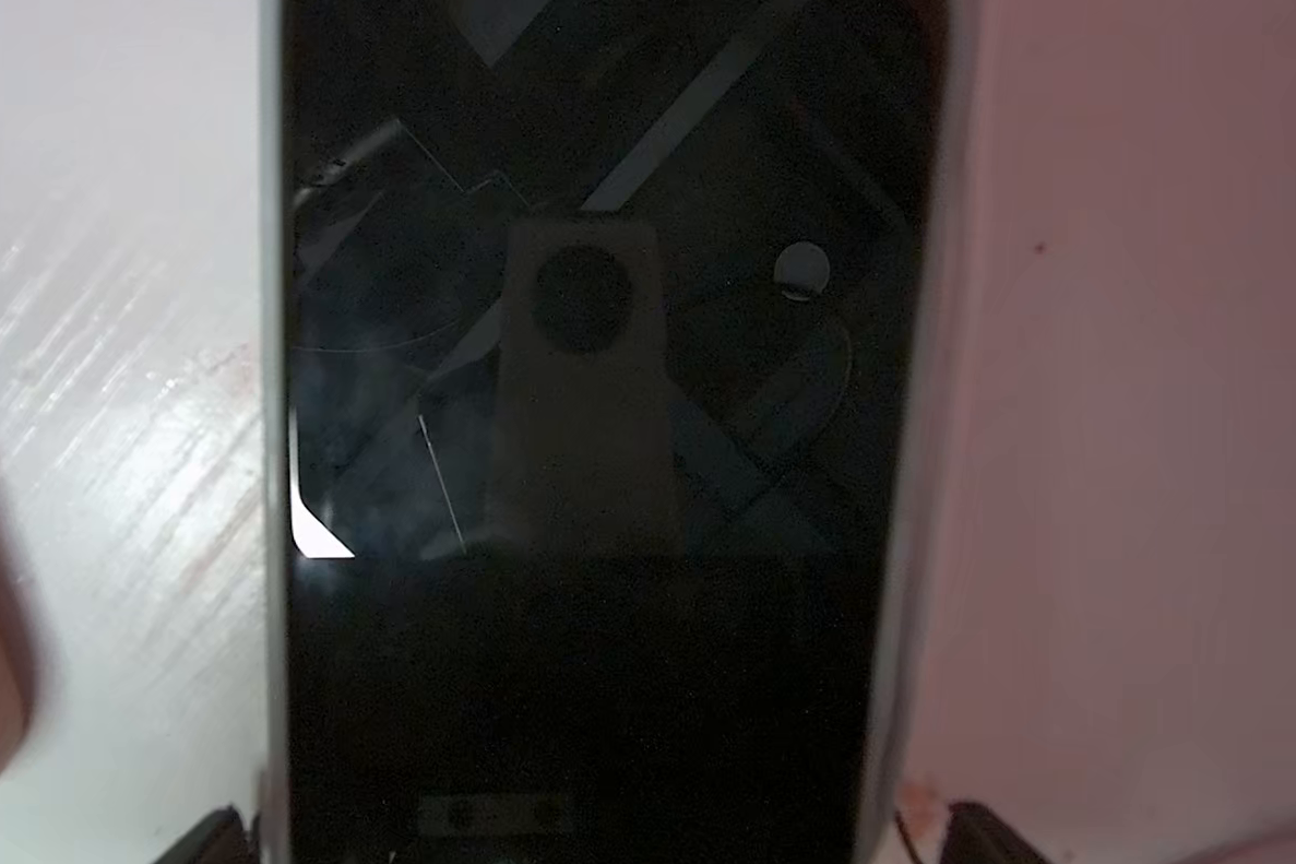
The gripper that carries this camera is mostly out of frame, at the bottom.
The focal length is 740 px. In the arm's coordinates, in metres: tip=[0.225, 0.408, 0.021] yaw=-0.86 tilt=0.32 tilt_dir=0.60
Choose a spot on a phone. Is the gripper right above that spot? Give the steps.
Phone: pixel (609, 265)
Spot straight below the gripper: (589, 852)
Gap right in the picture ≈ 0.001 m
Gap up in the picture ≈ 0.069 m
Picture right, in the arm's axes = (cos(yaw), sin(yaw)) = (cos(-0.86), sin(-0.86)) = (0.652, -0.758)
Picture up, in the arm's axes = (-sin(yaw), cos(yaw)) = (0.758, 0.652)
Move = gap right × picture right + gap up × picture up = 0.001 × (0.652, -0.758) + 0.069 × (0.758, 0.652) = (0.053, 0.044) m
Goal = tip + move = (0.225, 0.408) + (0.053, 0.044) = (0.278, 0.452) m
Length of the move = √(0.053² + 0.044²) = 0.069 m
Lined up (within 0.02 m)? 0.069 ≥ 0.02, so no
